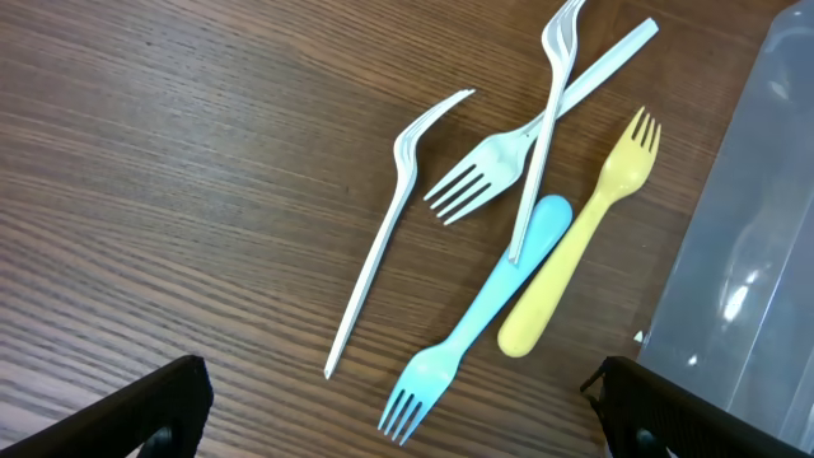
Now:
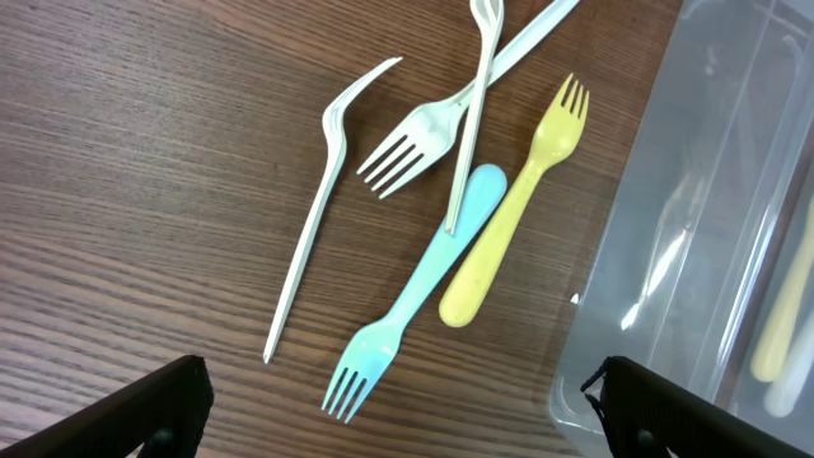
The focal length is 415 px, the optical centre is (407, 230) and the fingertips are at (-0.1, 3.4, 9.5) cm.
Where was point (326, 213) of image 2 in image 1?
[393, 236]
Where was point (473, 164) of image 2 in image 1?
[539, 195]
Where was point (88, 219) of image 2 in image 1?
[177, 232]
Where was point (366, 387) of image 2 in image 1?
[422, 411]
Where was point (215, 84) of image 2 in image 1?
[297, 111]
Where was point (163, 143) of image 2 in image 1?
[247, 164]
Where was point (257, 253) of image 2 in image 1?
[325, 272]
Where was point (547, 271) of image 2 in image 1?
[610, 306]
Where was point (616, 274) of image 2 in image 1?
[682, 311]
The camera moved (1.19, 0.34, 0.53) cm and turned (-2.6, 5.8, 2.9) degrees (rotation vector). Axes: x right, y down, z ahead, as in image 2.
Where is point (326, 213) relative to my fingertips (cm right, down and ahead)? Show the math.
Match in image 1: (393, 236)
Lens distortion: small
Without the rotation = (393, 236) rotated by (2.6, -5.8, -2.9) degrees = (350, 219)
Shift in x = 350 − 326 = 24 px
Pixels from centre = 350 − 407 = -57 px
Depth = (focal length × move right − pixels from centre × move ahead) ÷ shift = (415 × 1.19 − (-57) × 0.53) ÷ 24 = (493.85 − (-30.21)) ÷ 24 = 524.06 ÷ 24 = 21.8 cm
Right of the camera = (x − centre x) × depth ÷ focal length = (326 − 407) × 21.8 ÷ 415 = -4.3 cm
Down from the camera = (y − centre y) × depth ÷ focal length = (213 − 230) × 21.8 ÷ 415 = -0.9 cm
From the fingertips = (right, down, depth) − fingertips = (-4.3, -0.9, 21.8) − (-0.1, 3.4, 9.5) = (-4.2, -4.3, 12.3) cm
Would the fingertips close on that exact spot? no
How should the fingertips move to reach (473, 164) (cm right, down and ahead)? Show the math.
Match in image 1: (539, 195)
Lens distortion: small
Without the rotation = (539, 195) rotated by (2.6, -5.8, -2.9) degrees = (492, 172)
Shift in x = 492 − 473 = 19 px
Pixels from centre = 492 − 407 = 85 px
Depth = (focal length × move right − pixels from centre × move ahead) ÷ shift = (415 × 1.19 − 85 × 0.53) ÷ 19 = (493.85 − 45.05) ÷ 19 = 448.8 ÷ 19 = 23.6 cm
Right of the camera = (x − centre x) × depth ÷ focal length = (473 − 407) × 23.6 ÷ 415 = 3.8 cm
Down from the camera = (y − centre y) × depth ÷ focal length = (164 − 230) × 23.6 ÷ 415 = -3.8 cm
From the fingertips = (right, down, depth) − fingertips = (3.8, -3.8, 23.6) − (-0.1, 3.4, 9.5) = (3.9, -7.2, 14.1) cm
Would the fingertips close on that exact spot? no
